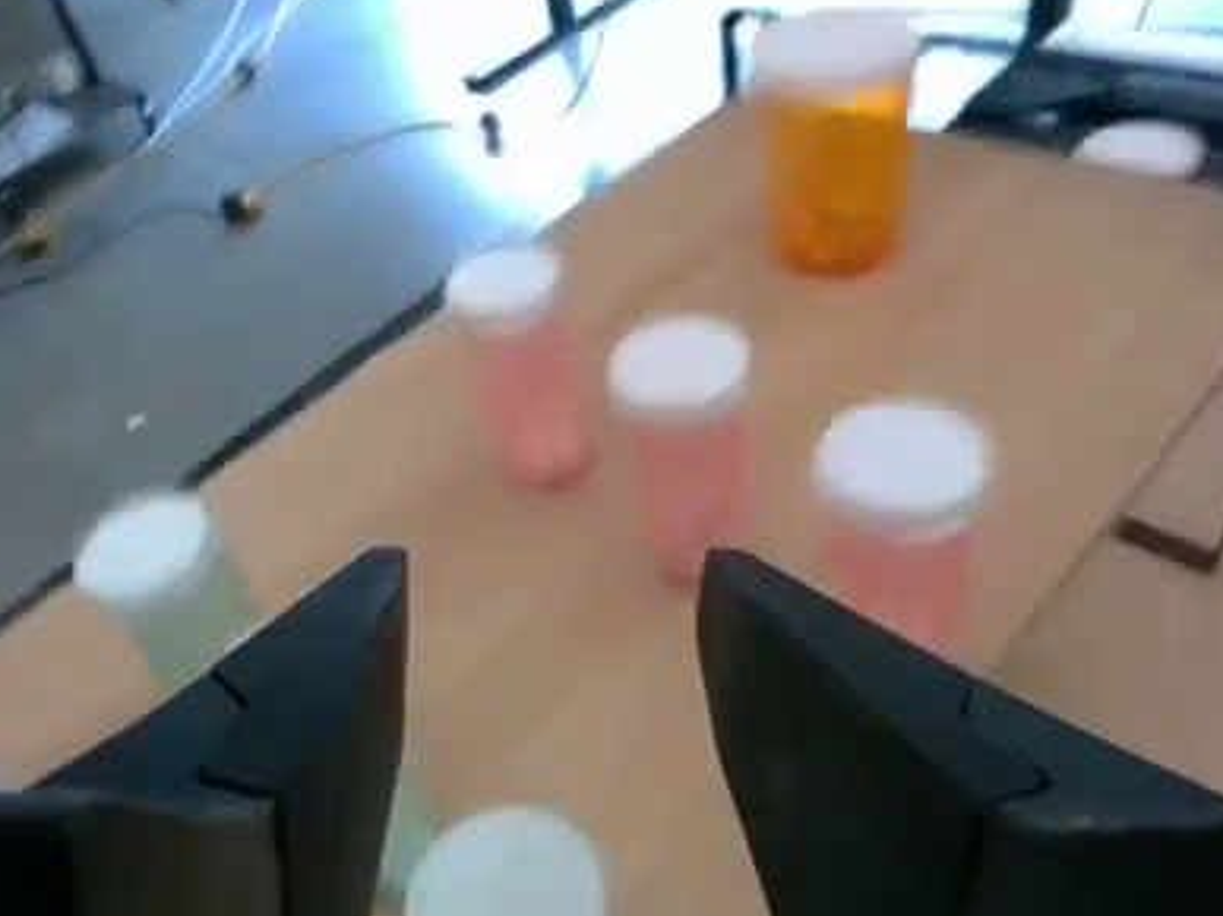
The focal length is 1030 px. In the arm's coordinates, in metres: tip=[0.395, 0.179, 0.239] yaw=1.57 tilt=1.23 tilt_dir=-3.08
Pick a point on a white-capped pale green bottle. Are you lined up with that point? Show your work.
White-capped pale green bottle: pixel (500, 892)
Spot straight below the gripper: (600, 816)
Offset right in the image ≈ -0.013 m
Offset up in the image ≈ -0.010 m
Image right, in the arm's axes = (cos(yaw), sin(yaw)) = (cos(1.57), sin(1.57)) = (0.001, 1.000)
Image up, in the arm's axes = (-sin(yaw), cos(yaw)) = (-1.000, 0.001)
Move = offset right × image right + offset up × image up = -0.013 × (0.001, 1.000) + (-0.010) × (-1.000, 0.001) = (0.010, -0.013) m
New position = tip + move = (0.395, 0.179) + (0.010, -0.013) = (0.405, 0.166) m
Length of the move = √(0.010² + (-0.013)²) = 0.016 m
Lined up (within 0.02 m)? 0.016 < 0.02, so yes
